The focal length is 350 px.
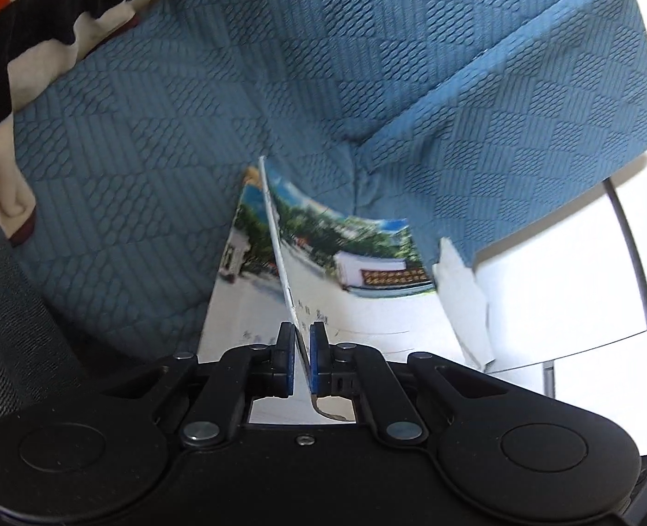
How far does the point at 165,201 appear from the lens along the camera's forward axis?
0.267 meters

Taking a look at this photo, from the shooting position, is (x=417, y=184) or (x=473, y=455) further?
(x=417, y=184)

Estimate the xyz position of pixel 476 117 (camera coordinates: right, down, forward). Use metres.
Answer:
(0.214, -0.199, 0.417)

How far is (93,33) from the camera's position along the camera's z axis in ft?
0.744

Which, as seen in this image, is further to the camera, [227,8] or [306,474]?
[227,8]

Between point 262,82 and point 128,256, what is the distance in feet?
0.945

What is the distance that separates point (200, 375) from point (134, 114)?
0.914 ft

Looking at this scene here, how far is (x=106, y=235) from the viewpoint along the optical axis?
22.1 centimetres

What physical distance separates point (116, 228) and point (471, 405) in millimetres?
256

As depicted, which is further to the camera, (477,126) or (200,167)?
(477,126)

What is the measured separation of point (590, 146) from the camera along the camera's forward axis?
43.1cm

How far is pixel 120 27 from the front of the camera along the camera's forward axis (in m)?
0.264

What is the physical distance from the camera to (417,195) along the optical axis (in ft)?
1.826

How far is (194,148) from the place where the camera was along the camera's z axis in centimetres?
30.3

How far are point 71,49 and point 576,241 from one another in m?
0.866

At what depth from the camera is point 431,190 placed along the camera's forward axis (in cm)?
54.7

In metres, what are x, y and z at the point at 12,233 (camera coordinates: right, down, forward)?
(-0.206, -0.017, 0.160)

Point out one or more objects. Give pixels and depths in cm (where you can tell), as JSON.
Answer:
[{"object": "thin photo-cover booklet", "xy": [343, 242]}, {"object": "blue sofa seat", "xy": [131, 214], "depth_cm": 24.1}]
